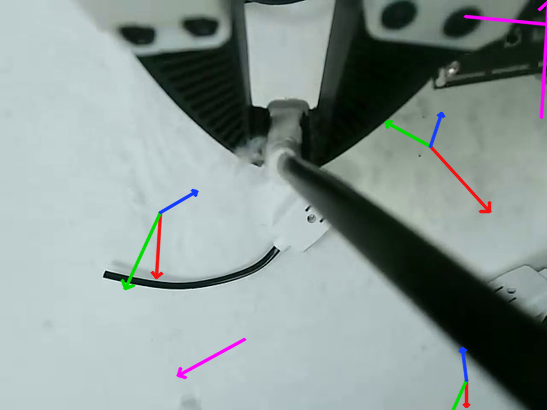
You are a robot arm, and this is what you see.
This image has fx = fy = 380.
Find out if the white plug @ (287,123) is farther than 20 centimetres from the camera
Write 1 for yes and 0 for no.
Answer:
0
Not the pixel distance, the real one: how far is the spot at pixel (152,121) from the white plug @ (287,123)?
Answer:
13.5 centimetres
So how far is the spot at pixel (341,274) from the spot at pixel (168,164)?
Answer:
14.4 centimetres
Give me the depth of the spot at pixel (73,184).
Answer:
24.3 centimetres
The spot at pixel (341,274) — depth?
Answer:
28.1 centimetres
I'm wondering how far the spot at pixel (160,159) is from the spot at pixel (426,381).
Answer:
28.2 centimetres
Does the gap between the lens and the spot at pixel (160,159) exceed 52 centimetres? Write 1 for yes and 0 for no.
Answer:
0
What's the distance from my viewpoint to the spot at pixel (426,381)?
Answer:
32.7 centimetres
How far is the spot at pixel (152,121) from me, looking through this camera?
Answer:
23.1 centimetres
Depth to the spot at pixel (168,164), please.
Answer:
24.2 centimetres
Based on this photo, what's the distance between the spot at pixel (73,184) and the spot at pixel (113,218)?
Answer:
3.2 centimetres
